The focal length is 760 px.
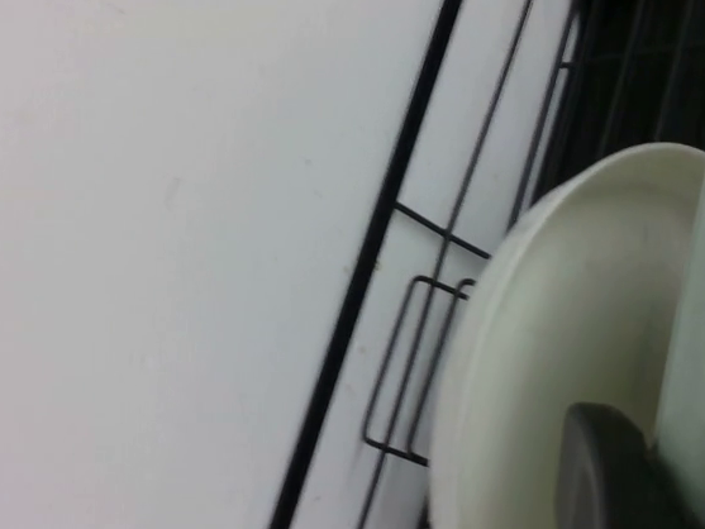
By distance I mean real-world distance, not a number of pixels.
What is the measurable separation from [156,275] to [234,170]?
50 millimetres

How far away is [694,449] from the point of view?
9.4cm

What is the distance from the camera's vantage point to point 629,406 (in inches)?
10.45

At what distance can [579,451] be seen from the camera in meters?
0.10

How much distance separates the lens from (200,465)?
28.6 centimetres

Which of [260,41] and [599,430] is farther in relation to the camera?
[260,41]

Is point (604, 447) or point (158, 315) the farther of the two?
point (158, 315)

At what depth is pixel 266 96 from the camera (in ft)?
0.97

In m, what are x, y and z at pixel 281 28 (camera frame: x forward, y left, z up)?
(0.297, 0.027, 0.091)

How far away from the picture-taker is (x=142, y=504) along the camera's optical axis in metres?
0.27

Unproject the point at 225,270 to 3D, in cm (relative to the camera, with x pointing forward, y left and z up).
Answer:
(28.8, 4.8, -0.2)

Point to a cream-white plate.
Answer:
[548, 338]

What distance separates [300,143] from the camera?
0.31m

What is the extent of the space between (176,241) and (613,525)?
0.22 metres

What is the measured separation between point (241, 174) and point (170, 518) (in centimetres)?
12.9

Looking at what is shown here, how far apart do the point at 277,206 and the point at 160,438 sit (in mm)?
98

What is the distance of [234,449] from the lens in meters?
0.29
